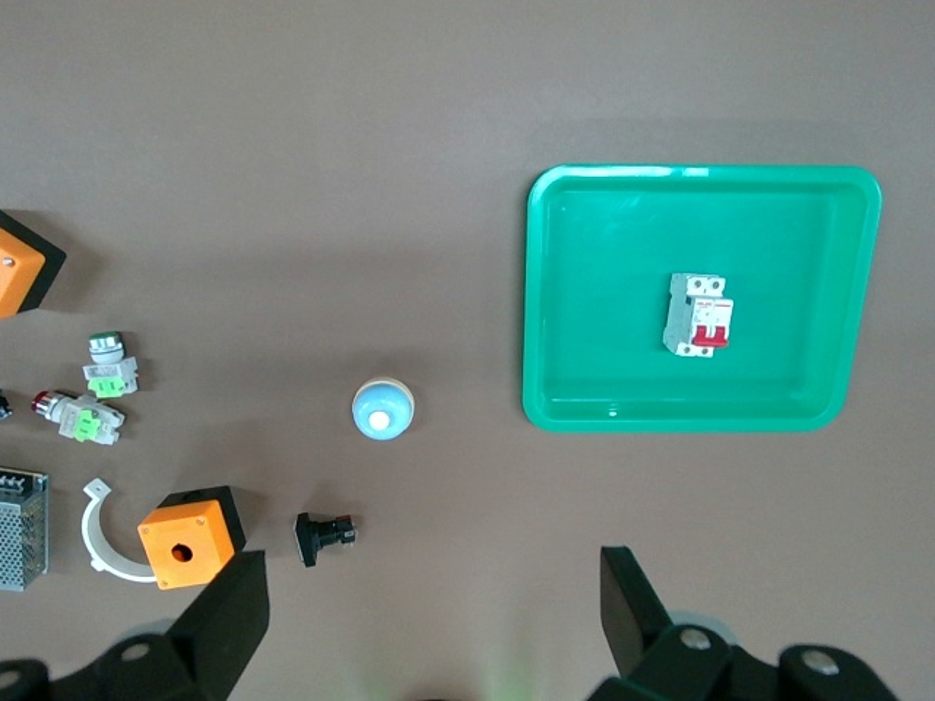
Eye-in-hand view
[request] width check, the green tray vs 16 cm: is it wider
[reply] Yes.
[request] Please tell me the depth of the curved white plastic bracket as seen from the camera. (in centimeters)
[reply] 63.2
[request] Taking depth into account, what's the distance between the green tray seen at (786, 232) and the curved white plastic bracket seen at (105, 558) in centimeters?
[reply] 81.1
